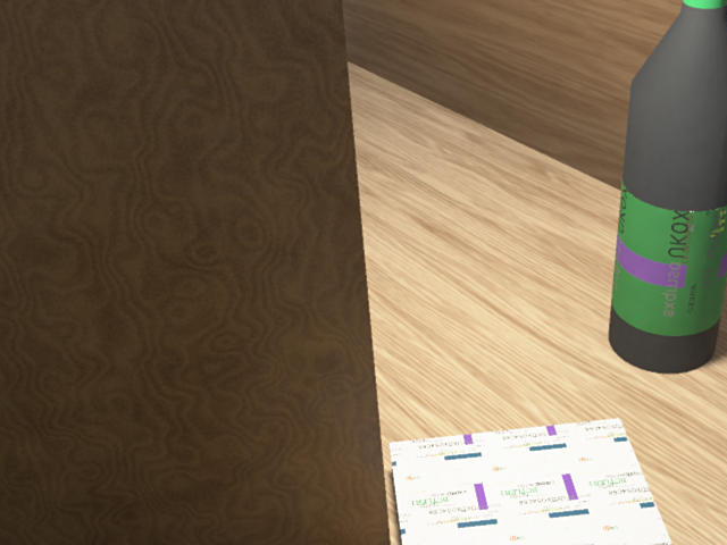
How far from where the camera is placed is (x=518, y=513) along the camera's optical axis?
640mm

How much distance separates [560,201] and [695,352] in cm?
28.3

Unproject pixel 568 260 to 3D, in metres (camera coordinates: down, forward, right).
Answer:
(-0.011, 0.922, 0.197)

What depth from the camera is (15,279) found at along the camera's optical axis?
48.4cm

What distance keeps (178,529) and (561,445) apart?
0.273 m

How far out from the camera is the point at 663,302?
74.3cm

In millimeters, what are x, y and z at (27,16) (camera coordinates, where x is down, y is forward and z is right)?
(-109, 410, -142)

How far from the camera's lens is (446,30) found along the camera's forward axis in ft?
4.306

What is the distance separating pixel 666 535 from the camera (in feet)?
2.024

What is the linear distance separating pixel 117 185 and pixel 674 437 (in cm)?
47.0

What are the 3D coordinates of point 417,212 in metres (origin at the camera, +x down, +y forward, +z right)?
(-0.063, 1.013, 0.057)

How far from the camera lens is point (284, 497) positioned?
0.593 m

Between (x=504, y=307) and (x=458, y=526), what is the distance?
0.916 feet

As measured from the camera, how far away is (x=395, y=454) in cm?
69.3

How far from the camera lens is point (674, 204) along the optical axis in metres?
0.693

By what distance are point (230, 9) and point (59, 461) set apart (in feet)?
0.946

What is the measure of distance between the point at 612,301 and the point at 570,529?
0.762 ft

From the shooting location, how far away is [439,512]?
0.646 metres
